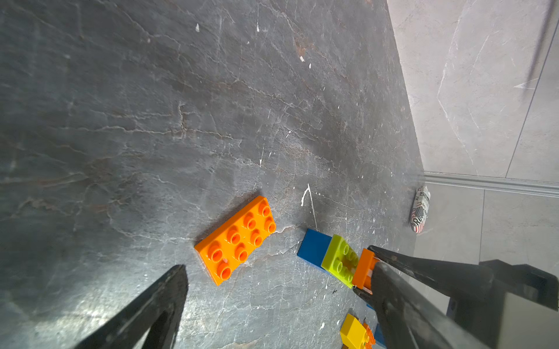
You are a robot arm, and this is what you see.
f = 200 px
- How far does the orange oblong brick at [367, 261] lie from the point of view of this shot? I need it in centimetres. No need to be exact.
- About 18 centimetres.
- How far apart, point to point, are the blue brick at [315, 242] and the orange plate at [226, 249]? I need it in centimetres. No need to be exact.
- About 11 centimetres.
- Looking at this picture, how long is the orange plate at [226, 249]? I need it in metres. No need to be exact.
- About 0.06 metres.
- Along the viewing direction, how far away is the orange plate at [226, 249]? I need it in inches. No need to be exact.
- About 6 inches.
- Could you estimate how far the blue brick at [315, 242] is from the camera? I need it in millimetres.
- About 213 millimetres.
